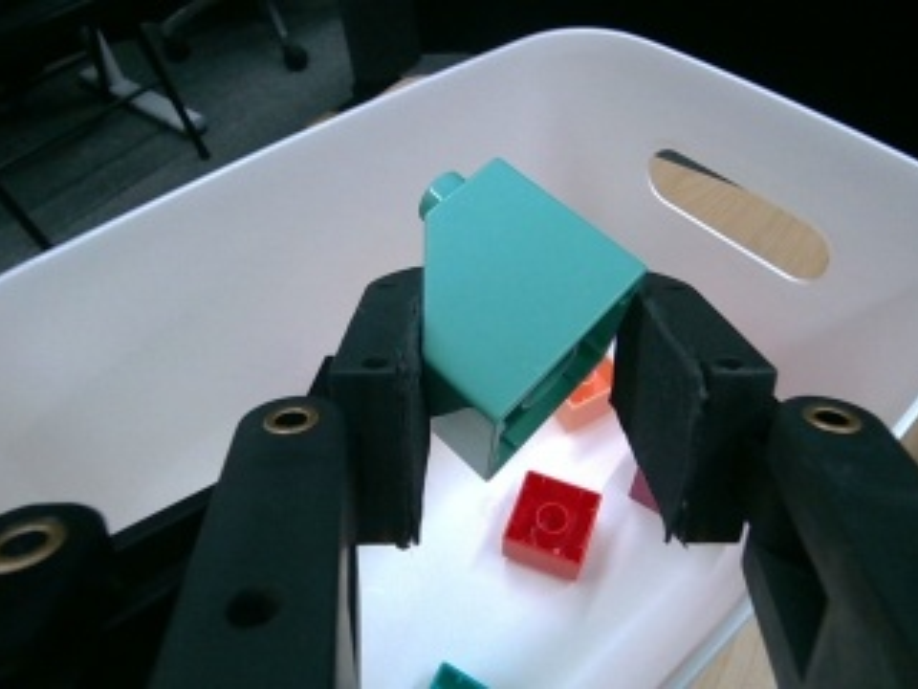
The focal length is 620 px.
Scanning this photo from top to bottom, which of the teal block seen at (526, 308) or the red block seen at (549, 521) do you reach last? The red block.
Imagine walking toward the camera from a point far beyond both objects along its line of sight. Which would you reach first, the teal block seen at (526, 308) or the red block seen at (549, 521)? The red block.
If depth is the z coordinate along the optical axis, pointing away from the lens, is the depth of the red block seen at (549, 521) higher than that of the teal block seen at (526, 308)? Yes.
